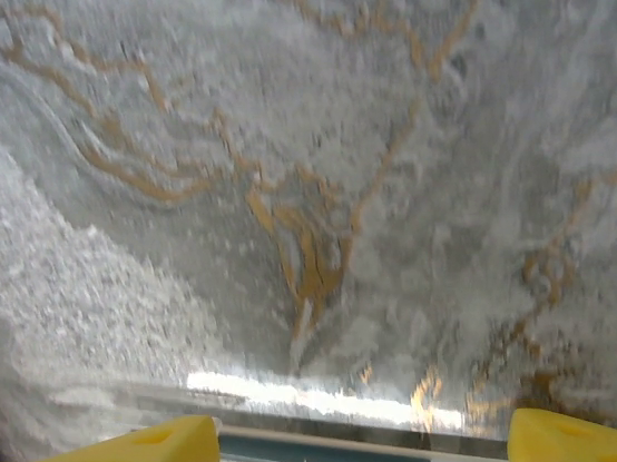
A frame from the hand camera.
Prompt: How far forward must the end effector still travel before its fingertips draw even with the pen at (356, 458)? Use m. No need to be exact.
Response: 0.01 metres along the approach axis.

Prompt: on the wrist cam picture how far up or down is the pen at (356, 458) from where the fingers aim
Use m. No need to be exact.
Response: That's 0.02 metres down, gripper frame.

